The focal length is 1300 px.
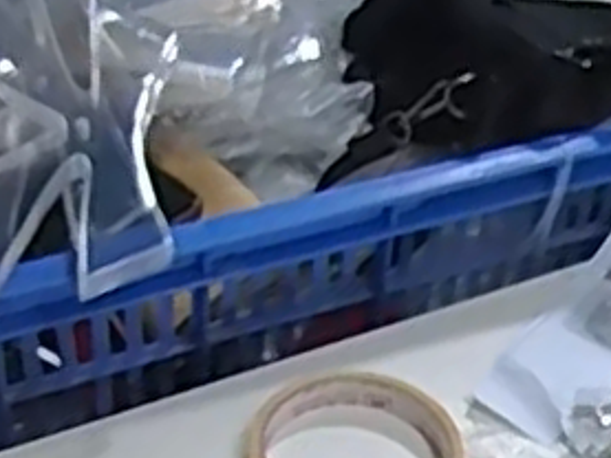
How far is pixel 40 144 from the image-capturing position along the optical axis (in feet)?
1.927

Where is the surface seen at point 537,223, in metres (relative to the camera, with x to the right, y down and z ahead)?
(0.120, -0.003, 0.668)

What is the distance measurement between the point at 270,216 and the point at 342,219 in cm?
3.8

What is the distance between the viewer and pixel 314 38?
69.8 centimetres

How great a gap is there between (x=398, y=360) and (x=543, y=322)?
0.251 feet

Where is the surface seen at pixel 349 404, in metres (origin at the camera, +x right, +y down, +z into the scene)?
(0.019, 0.076, 0.569)

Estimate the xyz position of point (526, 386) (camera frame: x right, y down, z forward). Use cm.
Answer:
(10.0, 7.2, 58.8)

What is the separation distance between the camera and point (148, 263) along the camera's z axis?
55.9 cm

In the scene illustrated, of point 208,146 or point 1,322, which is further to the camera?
point 208,146

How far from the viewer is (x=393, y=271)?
65.7 cm

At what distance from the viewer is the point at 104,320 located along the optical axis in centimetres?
61.0

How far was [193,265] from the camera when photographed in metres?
0.581

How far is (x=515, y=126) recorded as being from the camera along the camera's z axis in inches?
25.18

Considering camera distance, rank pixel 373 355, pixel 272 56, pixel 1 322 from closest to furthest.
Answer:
pixel 1 322 → pixel 373 355 → pixel 272 56

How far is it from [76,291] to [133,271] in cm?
2.5

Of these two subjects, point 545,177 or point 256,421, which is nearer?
point 256,421

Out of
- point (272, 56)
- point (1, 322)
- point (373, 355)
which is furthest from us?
point (272, 56)

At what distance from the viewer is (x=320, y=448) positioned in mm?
551

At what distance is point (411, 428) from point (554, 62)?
0.213 metres

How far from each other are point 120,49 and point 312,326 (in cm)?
16.5

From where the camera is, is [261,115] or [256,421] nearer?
[256,421]

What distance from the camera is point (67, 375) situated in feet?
2.010

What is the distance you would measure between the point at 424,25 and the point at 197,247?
0.626ft
